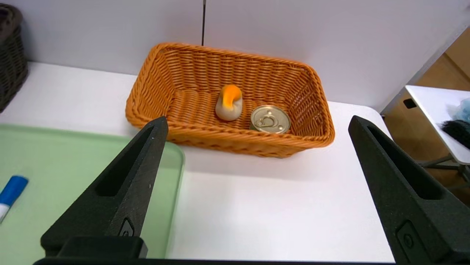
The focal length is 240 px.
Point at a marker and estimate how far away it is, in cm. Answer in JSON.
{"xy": [17, 183], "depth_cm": 30.1}
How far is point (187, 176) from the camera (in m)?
0.364
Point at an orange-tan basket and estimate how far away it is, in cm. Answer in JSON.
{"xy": [186, 71], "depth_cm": 44.5}
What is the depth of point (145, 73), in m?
0.360
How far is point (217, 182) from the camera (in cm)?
36.5
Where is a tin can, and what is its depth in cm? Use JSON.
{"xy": [270, 118], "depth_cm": 40.2}
